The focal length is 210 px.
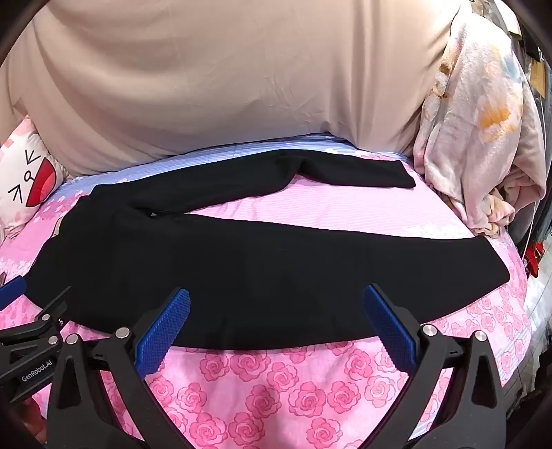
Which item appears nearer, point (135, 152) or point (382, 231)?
point (382, 231)

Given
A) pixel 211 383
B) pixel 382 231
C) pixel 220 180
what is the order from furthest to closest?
pixel 220 180, pixel 382 231, pixel 211 383

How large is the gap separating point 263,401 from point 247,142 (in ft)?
1.80

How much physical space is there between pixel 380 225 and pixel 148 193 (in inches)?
16.79

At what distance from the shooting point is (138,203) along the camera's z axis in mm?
331

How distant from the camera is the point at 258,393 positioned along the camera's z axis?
14.9 cm

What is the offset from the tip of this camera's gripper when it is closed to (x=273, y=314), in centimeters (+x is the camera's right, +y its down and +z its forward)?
(-0.2, 5.6, 7.8)

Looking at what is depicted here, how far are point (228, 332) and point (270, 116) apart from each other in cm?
46.5

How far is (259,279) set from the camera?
237 millimetres

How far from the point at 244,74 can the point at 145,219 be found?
1.164 ft

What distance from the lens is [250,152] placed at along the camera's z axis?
0.49 metres

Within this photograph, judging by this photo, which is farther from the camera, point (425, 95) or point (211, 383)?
point (425, 95)

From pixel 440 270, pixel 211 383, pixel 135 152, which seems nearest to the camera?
pixel 211 383

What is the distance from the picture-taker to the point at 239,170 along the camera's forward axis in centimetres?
40.4

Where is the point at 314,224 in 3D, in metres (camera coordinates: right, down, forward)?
(0.061, -0.001, 0.327)

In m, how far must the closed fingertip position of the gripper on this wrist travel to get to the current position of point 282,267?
0.12

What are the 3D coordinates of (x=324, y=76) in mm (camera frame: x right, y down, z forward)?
(117, -346, 401)

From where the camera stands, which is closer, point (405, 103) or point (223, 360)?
point (223, 360)

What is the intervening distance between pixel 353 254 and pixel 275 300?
11.9cm

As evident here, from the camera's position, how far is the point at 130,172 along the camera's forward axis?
45.9cm

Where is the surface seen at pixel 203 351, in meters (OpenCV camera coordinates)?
(-0.073, 0.129, 0.181)

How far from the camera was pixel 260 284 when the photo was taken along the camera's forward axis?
232 millimetres

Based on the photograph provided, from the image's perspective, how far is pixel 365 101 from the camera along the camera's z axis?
1.445ft

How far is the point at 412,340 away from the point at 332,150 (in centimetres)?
51.8

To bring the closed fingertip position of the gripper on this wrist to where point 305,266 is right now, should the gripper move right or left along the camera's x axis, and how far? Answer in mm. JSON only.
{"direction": "right", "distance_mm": 35}

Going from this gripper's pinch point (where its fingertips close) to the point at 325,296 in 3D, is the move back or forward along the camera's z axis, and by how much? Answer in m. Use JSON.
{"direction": "forward", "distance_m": 0.091}

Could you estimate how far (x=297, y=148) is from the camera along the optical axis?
0.51 meters
